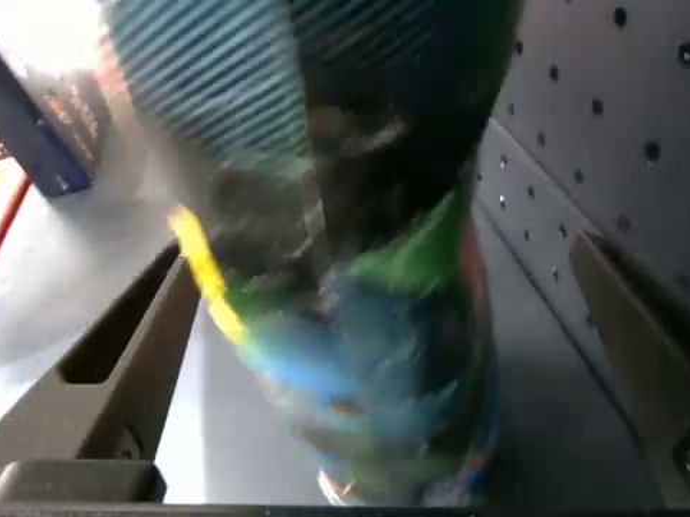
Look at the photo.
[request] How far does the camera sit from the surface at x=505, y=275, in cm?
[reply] 22.9 cm
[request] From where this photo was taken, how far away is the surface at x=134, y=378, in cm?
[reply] 8.2 cm
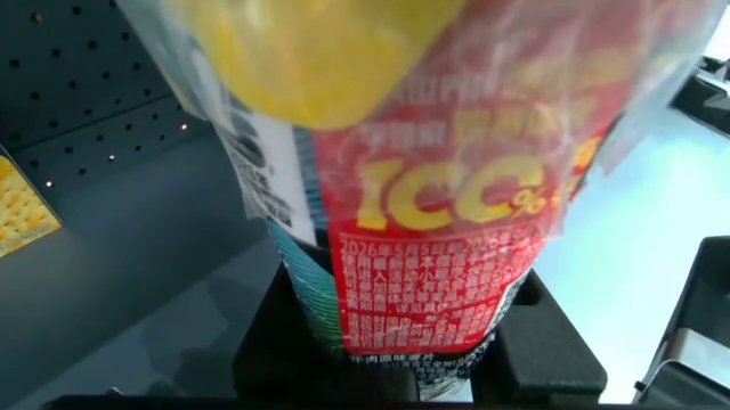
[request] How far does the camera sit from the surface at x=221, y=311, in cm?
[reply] 26.1 cm
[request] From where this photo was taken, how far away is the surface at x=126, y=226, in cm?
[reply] 29.6 cm
